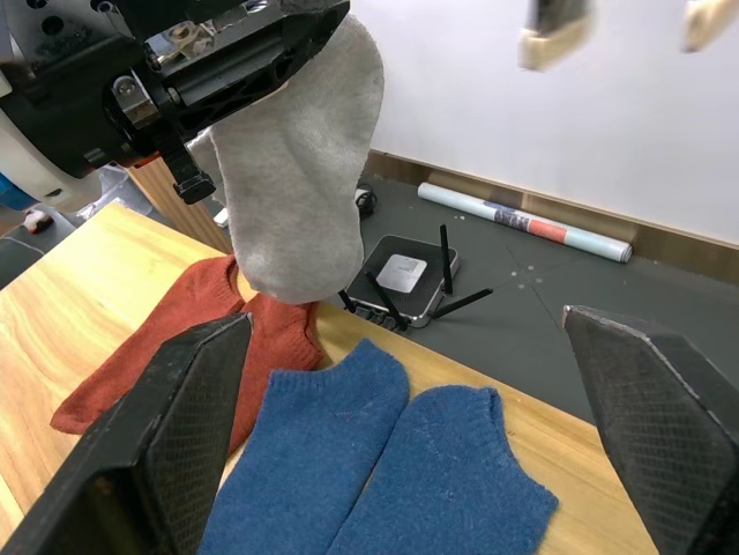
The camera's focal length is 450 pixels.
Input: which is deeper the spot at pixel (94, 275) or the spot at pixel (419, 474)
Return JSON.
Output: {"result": "spot at pixel (94, 275)"}
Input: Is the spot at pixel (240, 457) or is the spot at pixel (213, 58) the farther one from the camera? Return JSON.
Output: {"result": "spot at pixel (240, 457)"}
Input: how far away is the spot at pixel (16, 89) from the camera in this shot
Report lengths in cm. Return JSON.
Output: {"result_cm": 13.5}
